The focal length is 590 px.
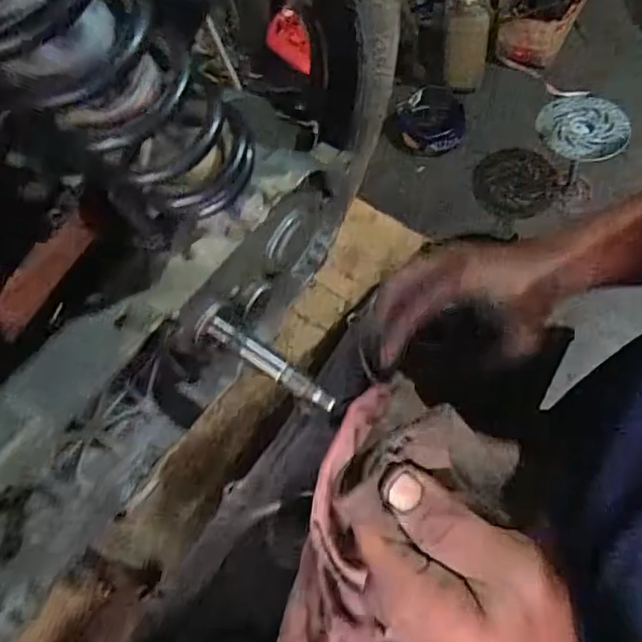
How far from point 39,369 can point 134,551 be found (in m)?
0.35

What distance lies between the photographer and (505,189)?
1499mm

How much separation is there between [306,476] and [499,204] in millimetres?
1151

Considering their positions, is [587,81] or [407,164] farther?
[587,81]

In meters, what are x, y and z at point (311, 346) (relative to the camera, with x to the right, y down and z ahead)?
(-0.007, 0.025, 0.662)

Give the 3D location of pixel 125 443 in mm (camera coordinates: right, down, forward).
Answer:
(-130, 80, 435)

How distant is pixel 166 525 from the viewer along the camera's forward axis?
0.62 m

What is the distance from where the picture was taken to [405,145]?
5.061ft

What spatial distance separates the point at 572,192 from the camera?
150.4 cm

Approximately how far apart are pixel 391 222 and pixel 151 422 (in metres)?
0.38

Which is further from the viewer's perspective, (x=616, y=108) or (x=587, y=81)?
(x=587, y=81)

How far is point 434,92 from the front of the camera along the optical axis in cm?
161.2

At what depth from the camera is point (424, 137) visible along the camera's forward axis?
61.26 inches

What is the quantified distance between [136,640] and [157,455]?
0.20 meters

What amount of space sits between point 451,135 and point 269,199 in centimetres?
136.5

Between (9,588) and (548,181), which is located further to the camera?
(548,181)

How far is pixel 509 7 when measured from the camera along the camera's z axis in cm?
158.7

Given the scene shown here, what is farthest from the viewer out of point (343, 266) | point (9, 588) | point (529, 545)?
point (343, 266)

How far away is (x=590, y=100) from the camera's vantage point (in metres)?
1.33

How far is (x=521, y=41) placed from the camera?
1615 mm

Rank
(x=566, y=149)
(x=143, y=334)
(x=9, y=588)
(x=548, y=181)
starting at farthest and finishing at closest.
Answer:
(x=548, y=181) > (x=566, y=149) > (x=9, y=588) > (x=143, y=334)

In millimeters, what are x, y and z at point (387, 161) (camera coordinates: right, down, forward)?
(184, -438, 1540)

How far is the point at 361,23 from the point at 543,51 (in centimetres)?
147.5
